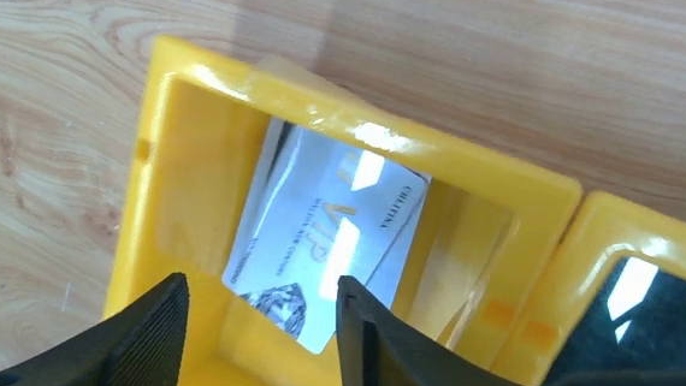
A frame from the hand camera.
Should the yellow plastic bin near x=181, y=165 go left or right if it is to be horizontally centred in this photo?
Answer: right
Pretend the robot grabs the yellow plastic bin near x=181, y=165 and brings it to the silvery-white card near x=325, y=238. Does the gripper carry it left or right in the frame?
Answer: right
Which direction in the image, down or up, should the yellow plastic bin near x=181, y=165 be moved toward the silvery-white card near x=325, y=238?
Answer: down
